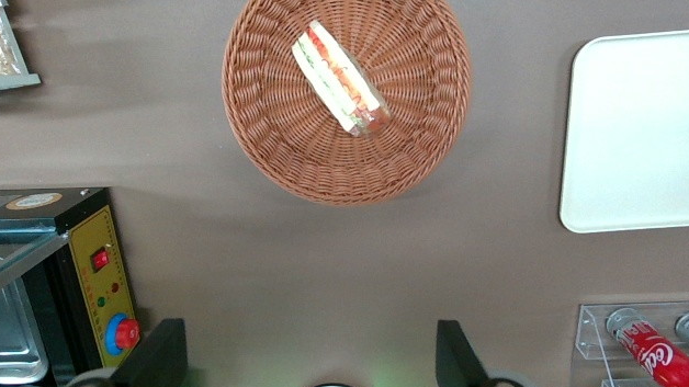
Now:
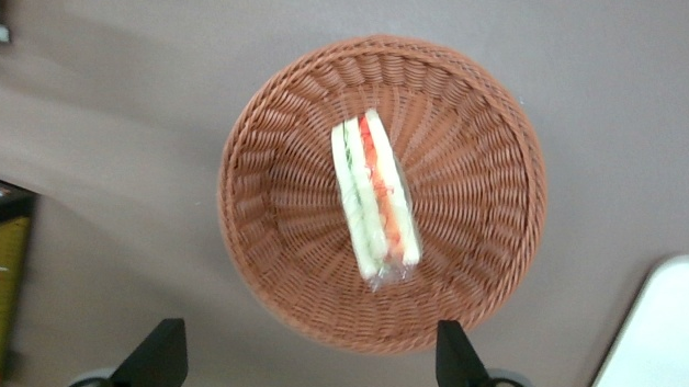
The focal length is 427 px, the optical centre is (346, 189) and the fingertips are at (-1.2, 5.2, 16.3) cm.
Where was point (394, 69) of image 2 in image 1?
out of view
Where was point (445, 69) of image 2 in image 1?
out of view
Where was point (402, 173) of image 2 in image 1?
[353, 58]
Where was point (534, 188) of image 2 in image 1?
[449, 27]
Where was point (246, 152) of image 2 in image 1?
[238, 90]
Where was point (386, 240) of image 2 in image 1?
[352, 101]
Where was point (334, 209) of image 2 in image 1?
[318, 108]
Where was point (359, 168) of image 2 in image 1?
[318, 63]
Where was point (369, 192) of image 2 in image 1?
[331, 76]
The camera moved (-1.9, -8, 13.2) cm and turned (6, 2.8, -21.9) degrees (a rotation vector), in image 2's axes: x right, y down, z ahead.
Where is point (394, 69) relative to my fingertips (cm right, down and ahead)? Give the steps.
In image 1: out of view, so can't triangulate
Depth by eye ≈ 37.4 cm
Right of the camera = (x − centre x) × depth ÷ focal length = (394 − 346) × 37.4 ÷ 427 = 4.2 cm
Down from the camera = (y − centre y) × depth ÷ focal length = (69 − 189) × 37.4 ÷ 427 = -10.5 cm
From the fingertips = (right, down, depth) − fingertips = (4.2, -10.5, 37.4) − (-1.2, 5.2, 16.3) = (5.4, -15.7, 21.1) cm
Between the fingers? no
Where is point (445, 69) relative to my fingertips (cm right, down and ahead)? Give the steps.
In image 1: out of view, so can't triangulate
Depth by eye ≈ 34.9 cm
Right of the camera = (x − centre x) × depth ÷ focal length = (445 − 346) × 34.9 ÷ 427 = 8.1 cm
Down from the camera = (y − centre y) × depth ÷ focal length = (69 − 189) × 34.9 ÷ 427 = -9.8 cm
From the fingertips = (right, down, depth) − fingertips = (8.1, -9.8, 34.9) − (-1.2, 5.2, 16.3) = (9.3, -15.0, 18.6) cm
Between the fingers? no
